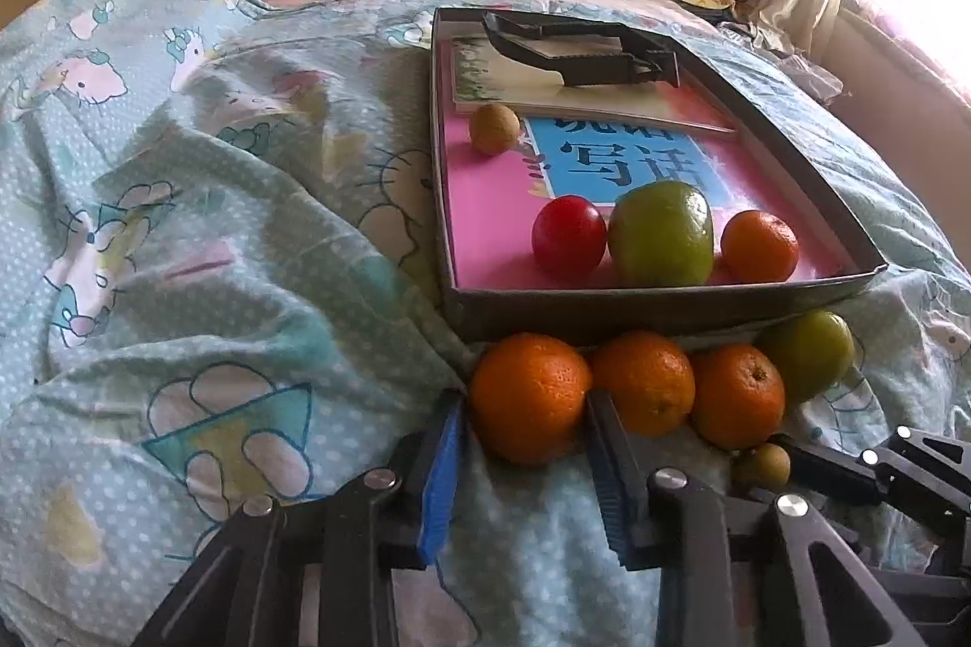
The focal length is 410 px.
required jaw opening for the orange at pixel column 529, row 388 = 3 centimeters
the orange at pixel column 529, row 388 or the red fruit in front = the orange
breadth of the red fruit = 3 centimeters
